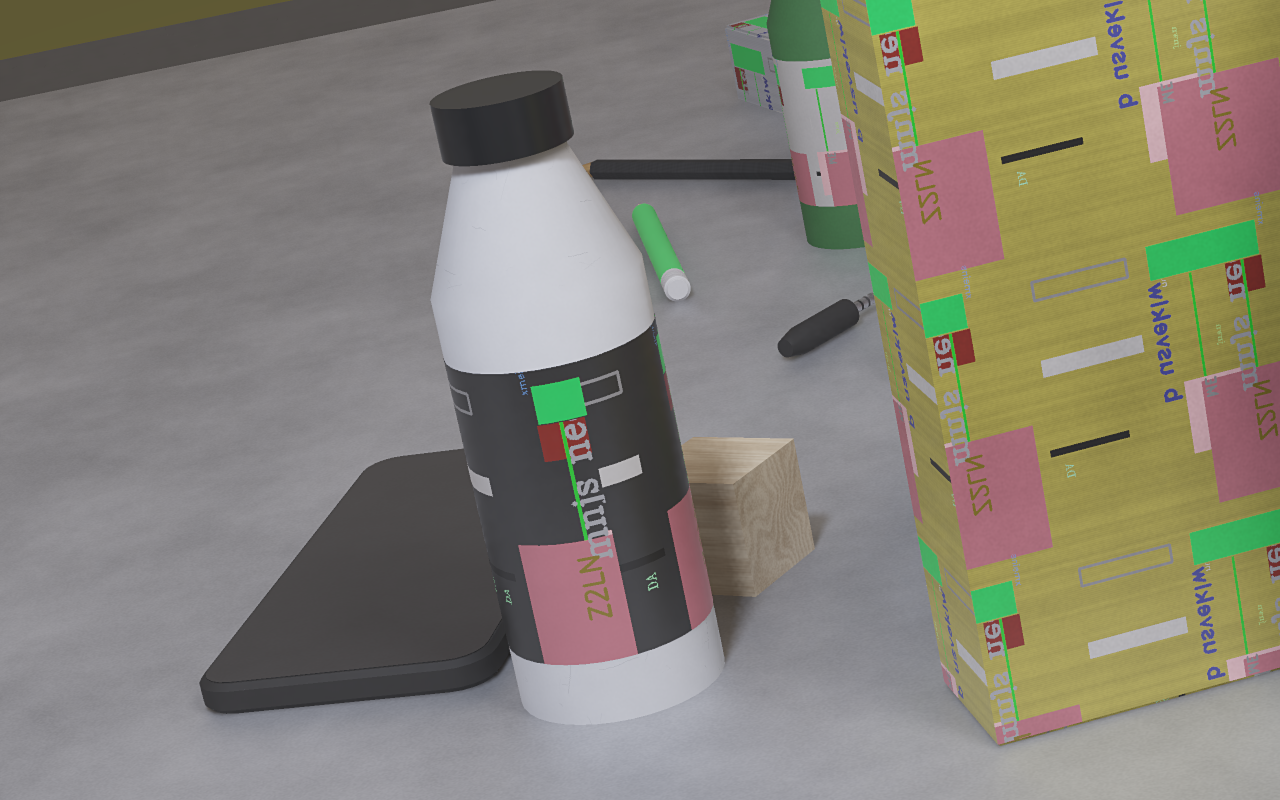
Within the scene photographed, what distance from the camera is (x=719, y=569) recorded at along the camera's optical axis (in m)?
0.785

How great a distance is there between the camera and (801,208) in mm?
1074

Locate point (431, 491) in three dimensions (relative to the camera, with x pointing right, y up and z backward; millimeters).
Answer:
(-57, -25, -881)

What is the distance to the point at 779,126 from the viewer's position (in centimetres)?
124.5

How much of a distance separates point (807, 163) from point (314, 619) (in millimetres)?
318

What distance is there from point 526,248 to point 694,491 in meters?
0.107

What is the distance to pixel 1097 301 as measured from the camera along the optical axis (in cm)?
65.1

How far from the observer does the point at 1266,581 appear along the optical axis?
2.218 feet

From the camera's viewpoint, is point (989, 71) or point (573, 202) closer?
point (989, 71)

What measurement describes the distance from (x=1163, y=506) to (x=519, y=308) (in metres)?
0.145

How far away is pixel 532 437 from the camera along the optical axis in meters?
0.706

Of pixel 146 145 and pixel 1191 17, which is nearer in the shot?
pixel 1191 17

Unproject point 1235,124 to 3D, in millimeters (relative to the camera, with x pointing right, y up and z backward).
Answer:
(120, 56, -647)

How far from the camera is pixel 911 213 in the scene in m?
0.638

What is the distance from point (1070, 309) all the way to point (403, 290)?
502 mm

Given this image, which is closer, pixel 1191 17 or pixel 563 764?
pixel 1191 17

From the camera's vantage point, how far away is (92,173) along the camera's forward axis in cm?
141.7

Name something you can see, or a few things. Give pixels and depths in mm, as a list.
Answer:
- phone [374, 600]: 808 mm
- bottle [566, 416]: 704 mm
